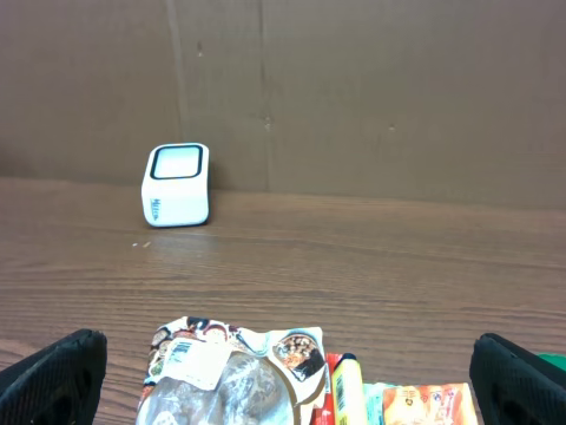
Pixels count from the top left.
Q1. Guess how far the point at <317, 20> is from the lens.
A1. About 52.7 cm from the camera.

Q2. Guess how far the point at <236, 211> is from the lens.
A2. About 59.1 cm from the camera.

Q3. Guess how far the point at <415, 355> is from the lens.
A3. About 32.4 cm from the camera.

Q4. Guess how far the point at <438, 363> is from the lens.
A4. About 31.6 cm from the camera.

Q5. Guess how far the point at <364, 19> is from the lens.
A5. About 51.3 cm from the camera.

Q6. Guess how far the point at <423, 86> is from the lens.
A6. About 53.3 cm from the camera.

